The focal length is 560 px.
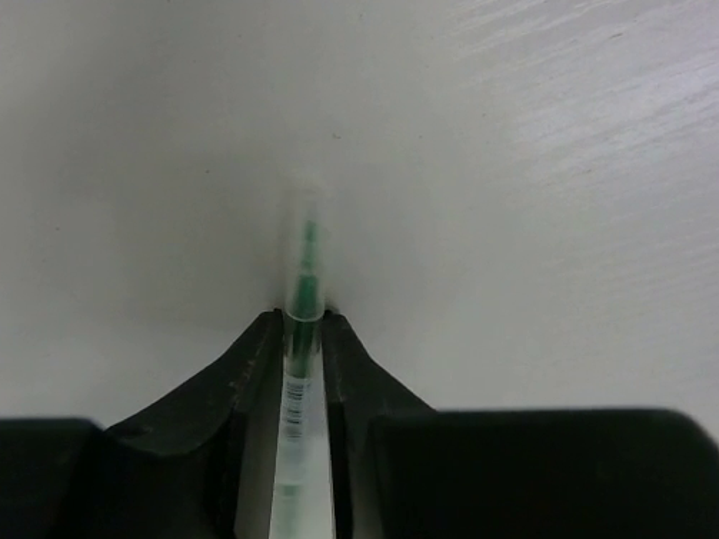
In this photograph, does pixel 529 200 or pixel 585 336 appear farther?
pixel 585 336

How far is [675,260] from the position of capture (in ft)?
0.44

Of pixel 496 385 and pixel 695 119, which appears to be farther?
pixel 496 385

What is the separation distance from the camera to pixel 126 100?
11.4 centimetres

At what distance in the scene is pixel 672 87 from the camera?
0.367 feet

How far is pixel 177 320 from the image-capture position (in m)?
0.15

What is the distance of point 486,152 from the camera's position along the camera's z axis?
120mm

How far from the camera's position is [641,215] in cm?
12.8

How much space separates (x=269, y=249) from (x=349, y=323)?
0.03m

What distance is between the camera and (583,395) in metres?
0.16

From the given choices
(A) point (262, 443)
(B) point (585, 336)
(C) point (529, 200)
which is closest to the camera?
(A) point (262, 443)

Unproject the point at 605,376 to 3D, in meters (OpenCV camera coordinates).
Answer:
(0.067, 0.029, 0.157)

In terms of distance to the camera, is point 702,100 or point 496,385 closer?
point 702,100

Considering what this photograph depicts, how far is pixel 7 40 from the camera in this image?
0.11 metres

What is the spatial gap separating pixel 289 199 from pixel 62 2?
0.196 feet

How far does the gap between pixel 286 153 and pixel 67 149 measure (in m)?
0.05

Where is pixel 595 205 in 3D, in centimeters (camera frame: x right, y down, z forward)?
(5.2, -1.4, 12.7)

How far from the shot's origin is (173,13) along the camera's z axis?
0.10 metres

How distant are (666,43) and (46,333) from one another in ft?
0.54

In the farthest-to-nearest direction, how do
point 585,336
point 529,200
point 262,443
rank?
point 585,336
point 529,200
point 262,443

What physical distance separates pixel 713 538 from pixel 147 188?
0.397 ft

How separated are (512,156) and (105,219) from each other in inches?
3.73

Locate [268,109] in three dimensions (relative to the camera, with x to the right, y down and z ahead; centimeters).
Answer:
(-1.9, -3.3, 11.5)
